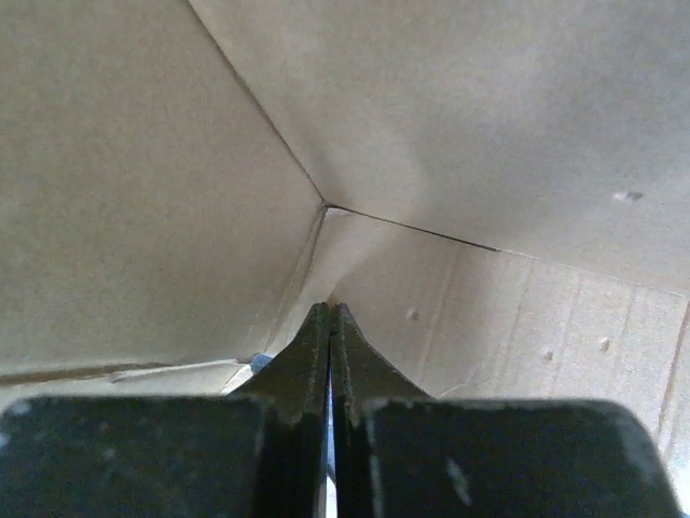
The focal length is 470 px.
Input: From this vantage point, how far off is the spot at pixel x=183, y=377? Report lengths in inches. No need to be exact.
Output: The camera is 5 in from the spot at pixel x=183, y=377.
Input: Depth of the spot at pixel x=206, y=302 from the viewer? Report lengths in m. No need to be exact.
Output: 0.12 m from the camera.
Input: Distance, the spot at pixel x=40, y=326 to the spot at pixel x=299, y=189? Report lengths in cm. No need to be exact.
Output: It's about 8 cm.
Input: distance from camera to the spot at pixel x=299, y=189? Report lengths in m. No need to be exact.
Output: The camera is 0.14 m from the spot at pixel x=299, y=189.
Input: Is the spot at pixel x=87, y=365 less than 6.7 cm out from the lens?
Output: No.
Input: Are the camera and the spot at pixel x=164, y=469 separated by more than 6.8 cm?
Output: No.
